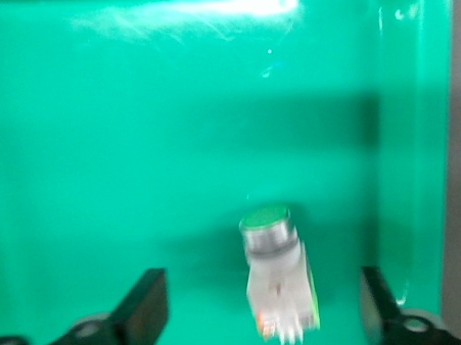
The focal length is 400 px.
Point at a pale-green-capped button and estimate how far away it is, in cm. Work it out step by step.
Pixel: (277, 273)
Opposite edges: (262, 210), (292, 344)
Span in pixels = √((292 - 262)² + (344 - 210)²) = 137 px
Actual span ≈ 6.7 cm
Distance = focal length × actual span / span in pixels = 400 × 6.7 / 137 = 19.6 cm
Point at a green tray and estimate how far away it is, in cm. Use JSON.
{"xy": [164, 104], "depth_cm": 20.1}
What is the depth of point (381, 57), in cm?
19.4
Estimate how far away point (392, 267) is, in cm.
21.2
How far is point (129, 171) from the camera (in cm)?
21.0
